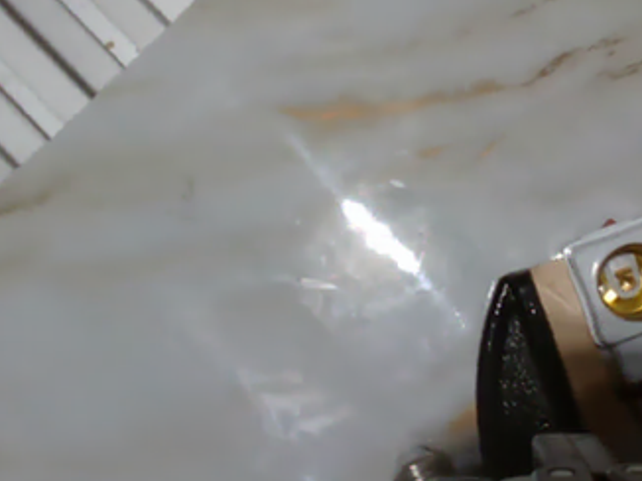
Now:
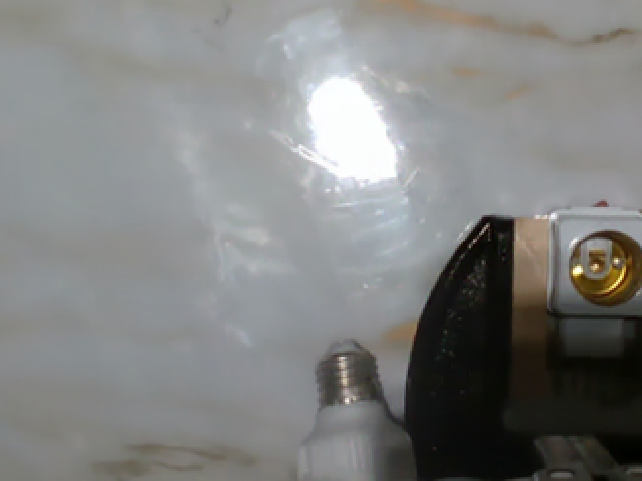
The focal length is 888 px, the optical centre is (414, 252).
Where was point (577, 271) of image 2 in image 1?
[610, 295]
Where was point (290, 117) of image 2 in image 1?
[286, 257]
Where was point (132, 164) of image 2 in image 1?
[154, 358]
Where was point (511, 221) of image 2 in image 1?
[527, 273]
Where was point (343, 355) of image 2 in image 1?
[414, 464]
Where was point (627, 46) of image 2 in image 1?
[573, 67]
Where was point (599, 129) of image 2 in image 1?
[579, 153]
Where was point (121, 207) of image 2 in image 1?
[157, 403]
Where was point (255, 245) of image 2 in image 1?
[295, 390]
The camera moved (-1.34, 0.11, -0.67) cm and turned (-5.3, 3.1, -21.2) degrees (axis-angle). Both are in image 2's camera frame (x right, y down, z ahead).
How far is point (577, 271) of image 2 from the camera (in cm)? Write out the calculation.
Same point in image 1: (610, 295)
Lens distortion: small
Without the rotation = (610, 295) rotated by (5.3, -3.1, 21.2) degrees = (547, 273)
Parallax in x = 547 − 577 = -30 px
Pixels from centre = 547 − 414 = 133 px
Depth = (focal length × move right − pixels from centre × move ahead) ÷ parallax = (888 × (-1.34) − 133 × (-0.67)) ÷ (-30) = (-1189.92 − (-89.11)) ÷ (-30) = -1100.81 ÷ (-30) = 36.7 cm
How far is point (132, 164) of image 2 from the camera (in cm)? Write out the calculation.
Same point in image 1: (154, 358)
Lens distortion: small
Without the rotation = (154, 358) rotated by (5.3, -3.1, 21.2) degrees = (96, 167)
Parallax in x = 96 − 132 = -36 px
Pixels from centre = 96 − 414 = -318 px
Depth = (focal length × move right − pixels from centre × move ahead) ÷ parallax = (888 × (-1.34) − (-318) × (-0.67)) ÷ (-36) = (-1189.92 − 213.06) ÷ (-36) = -1402.98 ÷ (-36) = 39.0 cm
